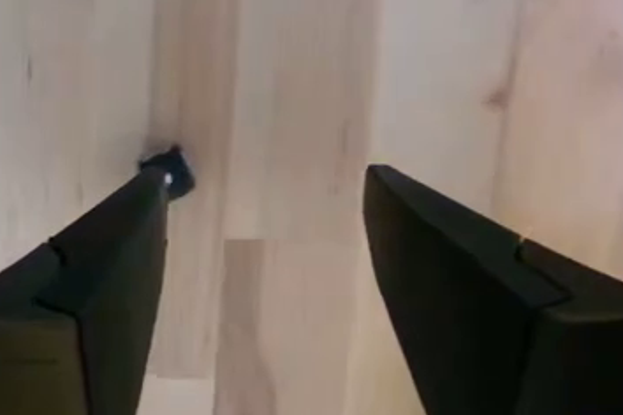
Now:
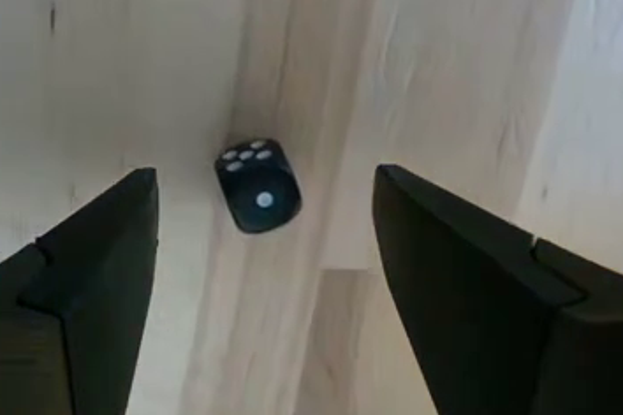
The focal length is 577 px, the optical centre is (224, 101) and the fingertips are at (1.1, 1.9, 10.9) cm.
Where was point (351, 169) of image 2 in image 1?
[237, 163]
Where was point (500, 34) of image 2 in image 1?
[331, 58]
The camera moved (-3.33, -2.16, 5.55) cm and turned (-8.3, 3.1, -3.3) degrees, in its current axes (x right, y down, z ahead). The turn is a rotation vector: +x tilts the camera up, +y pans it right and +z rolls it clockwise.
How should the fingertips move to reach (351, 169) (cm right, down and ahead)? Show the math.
Same point in image 1: (237, 163)
Lens distortion: small
Corrected for the turn = (237, 163) rotated by (8.3, -3.1, 3.3) degrees = (205, 79)
Parallax in x = 205 - 351 = -146 px
Pixels from centre = 205 - 224 = -19 px
Depth = (focal length · move right - pixels from centre · move ahead) / parallax = (577 · (-3.33) - (-19) · 5.55) / (-146) = (-1921.41 - (-105.45)) / (-146) = -1815.96 / (-146) = 12.4 cm
Right of the camera = (x - centre x) · depth / focal length = (351 - 224) · 12.4 / 577 = 2.7 cm
Down from the camera = (y - centre y) · depth / focal length = (169 - 101) · 12.4 / 577 = 1.5 cm
Offset = (right, down, depth) - fingertips = (2.7, 1.5, 12.4) - (1.1, 1.9, 10.9) = (1.6, -0.4, 1.5) cm
Between the fingers? no
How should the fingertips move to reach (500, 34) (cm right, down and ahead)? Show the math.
Same point in image 1: (331, 58)
Lens distortion: small
Corrected for the turn = (331, 58) rotated by (8.3, -3.1, 3.3) degrees = (306, -21)
Parallax in x = 306 - 500 = -194 px
Pixels from centre = 306 - 224 = 82 px
Depth = (focal length · move right - pixels from centre · move ahead) / parallax = (577 · (-3.33) - 82 · 5.55) / (-194) = (-1921.41 - 455.1) / (-194) = -2376.51 / (-194) = 12.3 cm
Right of the camera = (x - centre x) · depth / focal length = (500 - 224) · 12.3 / 577 = 5.9 cm
Down from the camera = (y - centre y) · depth / focal length = (34 - 101) · 12.3 / 577 = -1.4 cm
Offset = (right, down, depth) - fingertips = (5.9, -1.4, 12.3) - (1.1, 1.9, 10.9) = (4.8, -3.3, 1.4) cm
Between the fingers? no
